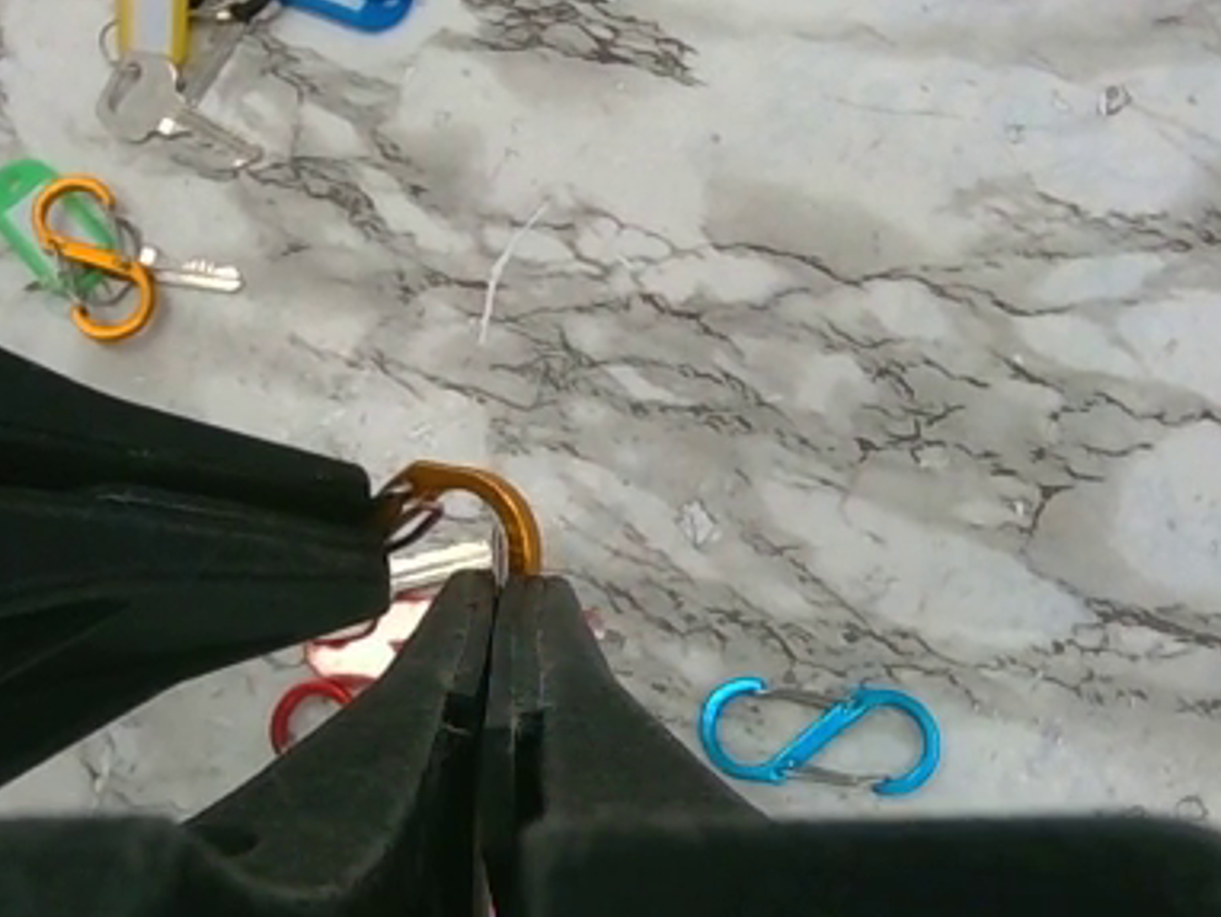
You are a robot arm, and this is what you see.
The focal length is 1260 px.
Which way must the camera pan, left or right, for the blue clip near x=794, y=762 to leave the frame without ever passing the middle?
A: left B: right
A
If y coordinates were measured upward from the bottom edge of the photo, which of the orange clip near x=68, y=250 or the blue clip near x=794, y=762 would have the larger y?
A: the orange clip B: the blue clip
A
If objects were handed over in order from the top of the image to the bottom, which of the blue clip near x=794, y=762 or the orange clip near x=68, y=250 would be handed over first?
A: the orange clip B: the blue clip
A
